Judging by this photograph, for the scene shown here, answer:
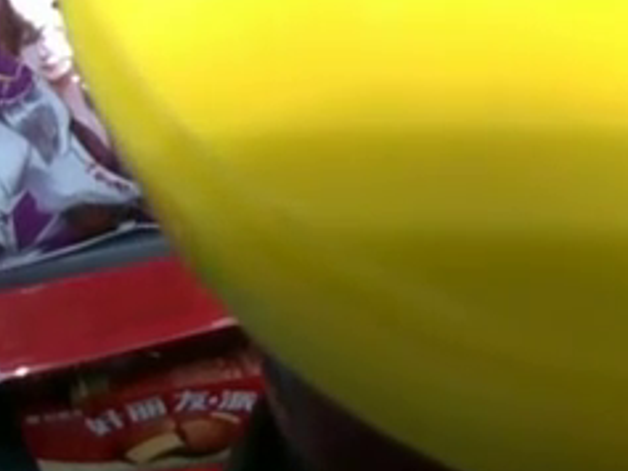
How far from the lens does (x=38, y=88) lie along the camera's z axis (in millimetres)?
382

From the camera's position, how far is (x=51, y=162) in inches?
15.34

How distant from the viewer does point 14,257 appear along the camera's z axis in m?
0.408

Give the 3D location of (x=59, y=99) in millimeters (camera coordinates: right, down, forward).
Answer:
(-100, -54, 385)

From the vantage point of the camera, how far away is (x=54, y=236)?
408mm

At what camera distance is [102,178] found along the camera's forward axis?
1.301 feet

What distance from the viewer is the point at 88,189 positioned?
397mm

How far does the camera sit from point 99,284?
418 mm

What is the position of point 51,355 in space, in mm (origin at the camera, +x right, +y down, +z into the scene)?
(-115, 56, 419)

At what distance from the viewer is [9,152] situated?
38.6 cm

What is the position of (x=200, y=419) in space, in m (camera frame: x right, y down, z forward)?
(-0.095, 0.160, 0.772)

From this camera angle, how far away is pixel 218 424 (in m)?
0.782
